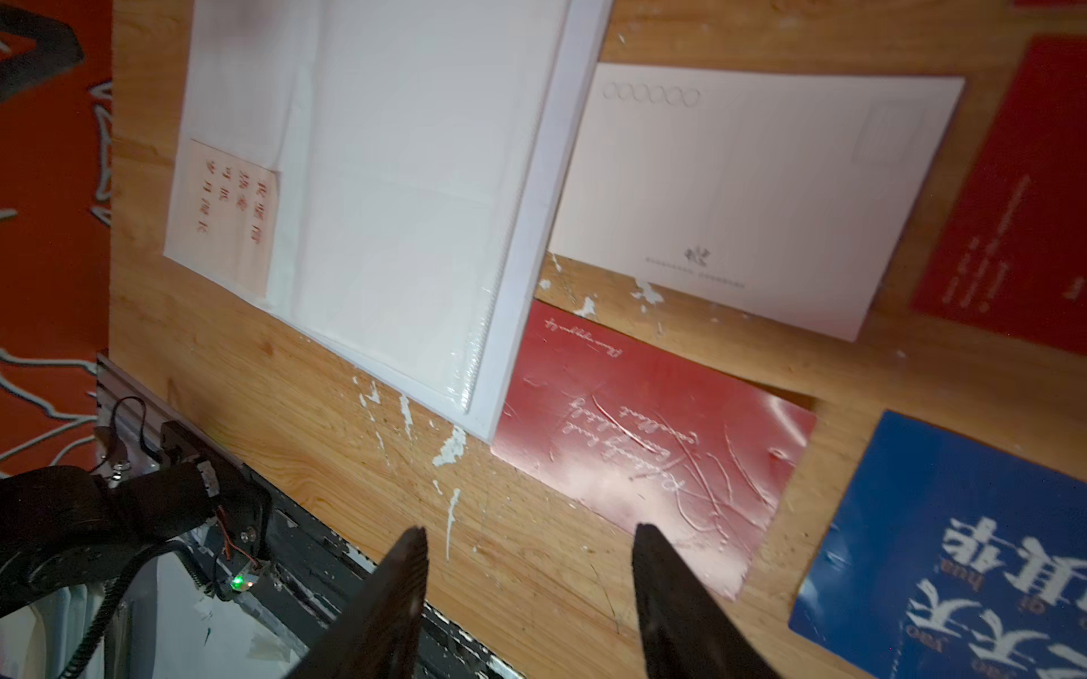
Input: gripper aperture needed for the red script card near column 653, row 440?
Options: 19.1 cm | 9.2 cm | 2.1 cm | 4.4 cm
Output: 9.2 cm
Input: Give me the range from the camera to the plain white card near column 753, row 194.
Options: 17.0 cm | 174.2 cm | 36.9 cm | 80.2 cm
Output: 17.0 cm
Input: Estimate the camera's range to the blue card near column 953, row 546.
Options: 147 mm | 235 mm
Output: 147 mm
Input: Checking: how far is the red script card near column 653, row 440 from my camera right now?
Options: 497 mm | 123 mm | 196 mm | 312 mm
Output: 196 mm
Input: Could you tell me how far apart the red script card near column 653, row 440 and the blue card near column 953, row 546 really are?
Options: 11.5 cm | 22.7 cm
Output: 11.5 cm
